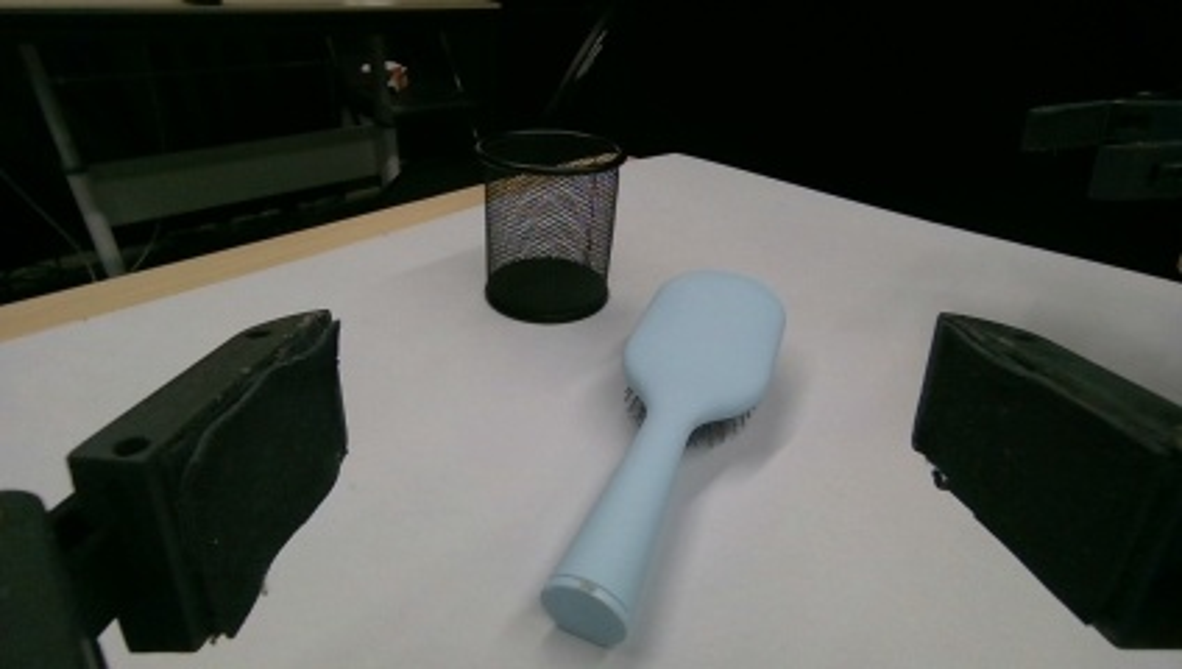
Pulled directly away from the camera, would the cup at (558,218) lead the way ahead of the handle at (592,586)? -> yes
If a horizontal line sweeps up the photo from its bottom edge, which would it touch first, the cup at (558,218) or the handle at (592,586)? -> the handle
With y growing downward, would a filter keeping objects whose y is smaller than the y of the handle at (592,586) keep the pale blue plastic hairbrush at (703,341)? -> yes
